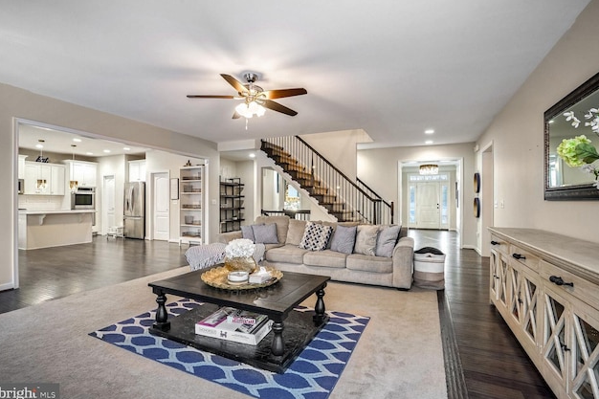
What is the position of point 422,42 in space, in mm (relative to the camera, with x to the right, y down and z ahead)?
(1123, -1431, 2678)

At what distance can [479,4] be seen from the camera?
2141 millimetres

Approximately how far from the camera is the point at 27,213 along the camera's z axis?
657 cm

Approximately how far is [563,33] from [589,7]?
403mm

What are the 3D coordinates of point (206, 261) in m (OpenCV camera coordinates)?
(-1.33, 0.89, 4.17)

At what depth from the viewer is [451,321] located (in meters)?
2.91

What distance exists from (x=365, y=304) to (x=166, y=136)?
202 inches

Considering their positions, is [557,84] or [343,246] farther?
[343,246]

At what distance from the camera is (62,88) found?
152 inches

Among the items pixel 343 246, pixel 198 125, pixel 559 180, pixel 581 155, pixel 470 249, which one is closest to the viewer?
pixel 581 155

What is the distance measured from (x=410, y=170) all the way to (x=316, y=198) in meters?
6.79

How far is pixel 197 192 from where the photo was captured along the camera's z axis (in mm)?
7881

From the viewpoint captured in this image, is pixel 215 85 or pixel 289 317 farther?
pixel 215 85

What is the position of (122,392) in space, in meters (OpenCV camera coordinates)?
(-1.09, 1.19, 1.80)

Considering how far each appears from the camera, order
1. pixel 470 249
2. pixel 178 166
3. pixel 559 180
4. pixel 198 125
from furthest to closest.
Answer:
1. pixel 178 166
2. pixel 470 249
3. pixel 198 125
4. pixel 559 180

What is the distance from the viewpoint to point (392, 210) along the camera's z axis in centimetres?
751

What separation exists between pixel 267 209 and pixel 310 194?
10.2 feet

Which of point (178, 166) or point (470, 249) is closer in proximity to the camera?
point (470, 249)

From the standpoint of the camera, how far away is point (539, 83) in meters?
3.14

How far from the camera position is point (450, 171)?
1196 centimetres

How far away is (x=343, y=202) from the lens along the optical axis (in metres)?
7.95

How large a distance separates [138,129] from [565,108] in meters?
6.08

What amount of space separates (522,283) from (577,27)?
6.85ft
